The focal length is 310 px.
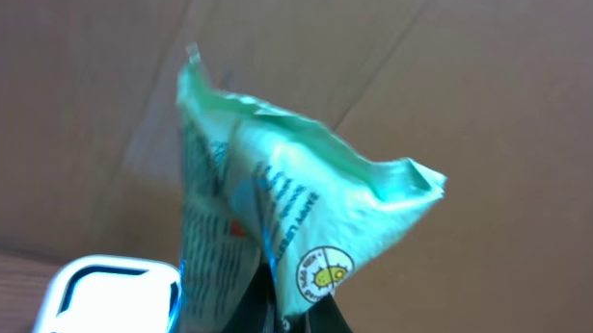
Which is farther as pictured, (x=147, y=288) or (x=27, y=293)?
(x=27, y=293)

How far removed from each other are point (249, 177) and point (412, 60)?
0.724 feet

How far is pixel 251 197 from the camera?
3.18 inches

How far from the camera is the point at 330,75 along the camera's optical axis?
0.815ft

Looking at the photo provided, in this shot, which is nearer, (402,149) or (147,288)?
(147,288)

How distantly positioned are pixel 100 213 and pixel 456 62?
0.34 m

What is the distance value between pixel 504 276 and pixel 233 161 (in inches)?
18.18

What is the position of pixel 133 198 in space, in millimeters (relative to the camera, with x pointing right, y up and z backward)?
(-147, -29, -279)

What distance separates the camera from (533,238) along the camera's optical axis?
380mm

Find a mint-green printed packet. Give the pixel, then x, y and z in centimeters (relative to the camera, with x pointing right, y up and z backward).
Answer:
(287,221), at (-0.2, -1.3, -7.2)

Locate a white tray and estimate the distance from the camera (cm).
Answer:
(102, 298), 20.3 cm

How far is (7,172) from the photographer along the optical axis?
250 millimetres

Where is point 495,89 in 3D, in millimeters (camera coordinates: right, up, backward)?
(175, 68, -276)

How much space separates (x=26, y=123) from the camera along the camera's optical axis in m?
0.23

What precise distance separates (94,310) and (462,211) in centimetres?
34.7

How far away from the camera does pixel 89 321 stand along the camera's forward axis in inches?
7.58

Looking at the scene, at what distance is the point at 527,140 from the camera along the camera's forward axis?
30.8cm

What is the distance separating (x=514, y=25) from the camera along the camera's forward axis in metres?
0.25

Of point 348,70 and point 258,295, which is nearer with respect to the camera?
point 258,295
